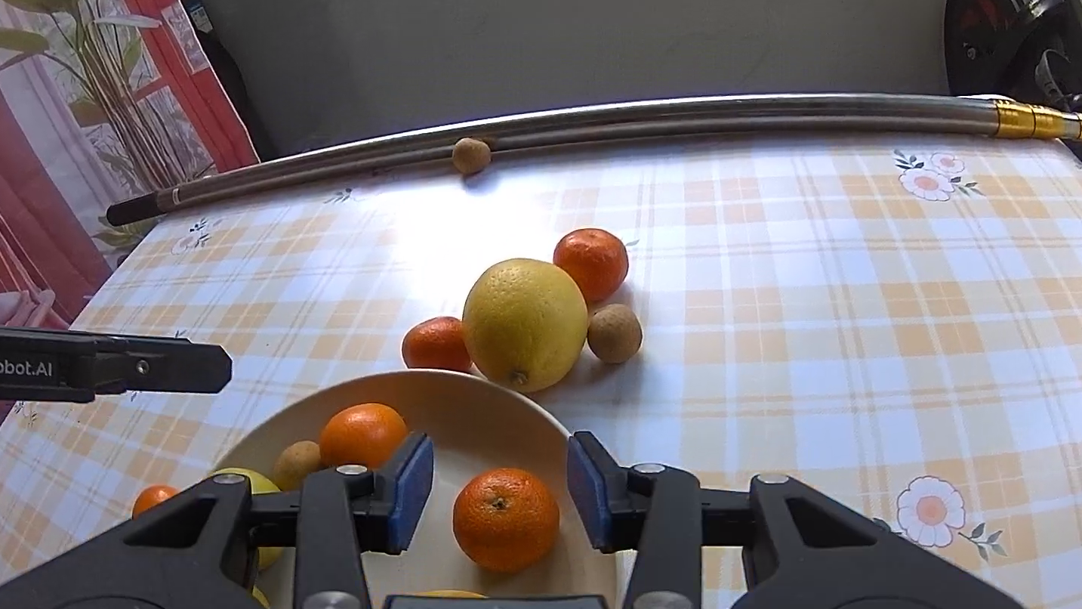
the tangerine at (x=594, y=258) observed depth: 27.0cm
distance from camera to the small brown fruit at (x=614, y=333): 24.0cm
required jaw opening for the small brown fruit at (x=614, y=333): 2.4cm
